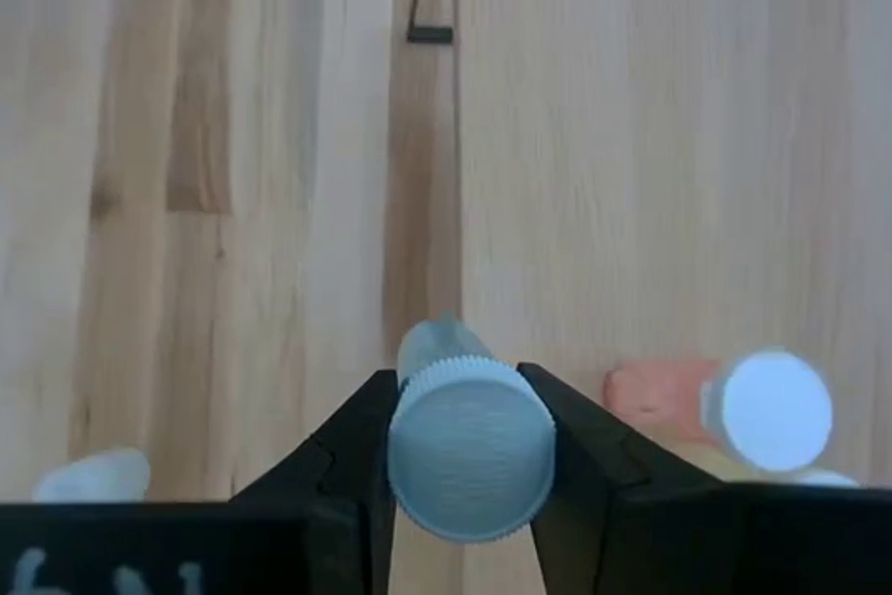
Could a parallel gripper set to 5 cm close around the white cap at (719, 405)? yes
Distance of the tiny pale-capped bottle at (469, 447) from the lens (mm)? around 79 mm
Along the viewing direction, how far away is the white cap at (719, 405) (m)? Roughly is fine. around 0.12 m
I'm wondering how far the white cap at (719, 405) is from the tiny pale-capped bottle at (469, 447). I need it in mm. around 74 mm
